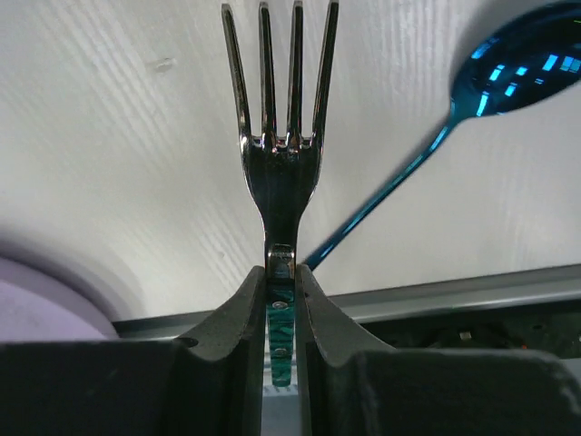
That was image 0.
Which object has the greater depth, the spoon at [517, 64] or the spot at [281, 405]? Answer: spot at [281, 405]
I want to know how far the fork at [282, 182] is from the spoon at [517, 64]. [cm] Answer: 9.4
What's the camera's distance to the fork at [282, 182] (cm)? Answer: 11.4
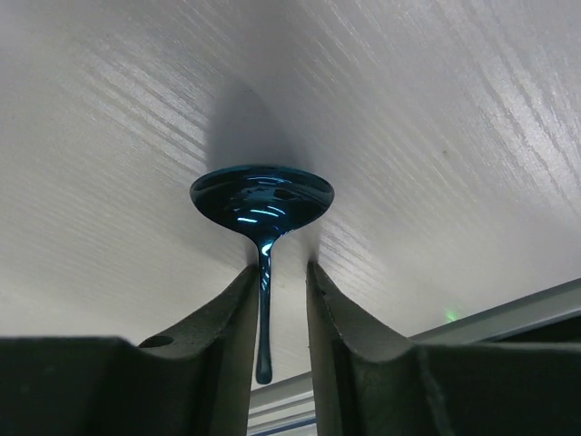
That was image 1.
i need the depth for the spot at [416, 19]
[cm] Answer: 7.8
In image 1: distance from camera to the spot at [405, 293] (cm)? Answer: 16.3
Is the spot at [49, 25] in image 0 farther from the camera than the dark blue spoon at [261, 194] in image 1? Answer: Yes.
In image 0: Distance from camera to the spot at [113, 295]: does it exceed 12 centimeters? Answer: Yes.
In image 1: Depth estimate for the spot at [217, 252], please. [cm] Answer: 13.6
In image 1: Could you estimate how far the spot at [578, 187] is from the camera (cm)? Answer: 11.7
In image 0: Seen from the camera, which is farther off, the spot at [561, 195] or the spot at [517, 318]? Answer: spot at [517, 318]
